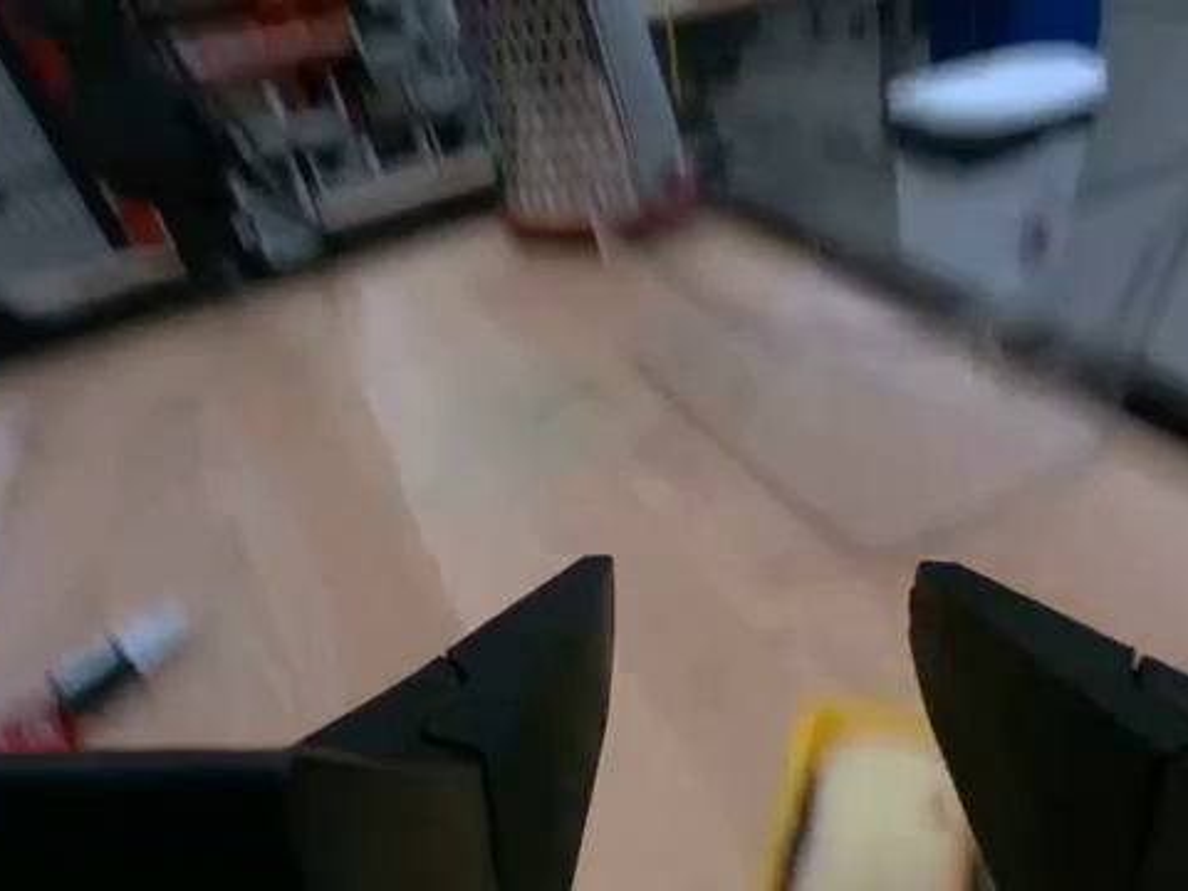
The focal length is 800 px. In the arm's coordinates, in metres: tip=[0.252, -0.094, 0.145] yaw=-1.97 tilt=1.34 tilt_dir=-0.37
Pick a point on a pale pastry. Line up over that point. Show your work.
Pale pastry: at (889, 825)
Going straight down, the gripper lands: below the image
Error right in the image ≈ 0.022 m
Error up in the image ≈ 0.027 m
Image right, in the arm's axes = (cos(yaw), sin(yaw)) = (cos(-1.97), sin(-1.97)) = (-0.389, -0.921)
Image up, in the arm's axes = (-sin(yaw), cos(yaw)) = (0.921, -0.389)
Move = error right * image right + error up * image up = 0.022 * (-0.389, -0.921) + 0.027 * (0.921, -0.389) = (0.016, -0.031) m
New position = tip + move = (0.252, -0.094) + (0.016, -0.031) = (0.268, -0.125) m
Length of the move = sqrt(0.016^2 + (-0.031)^2) = 0.035 m
Already lined up (within 0.02 m)? 0.035 >= 0.02, so no
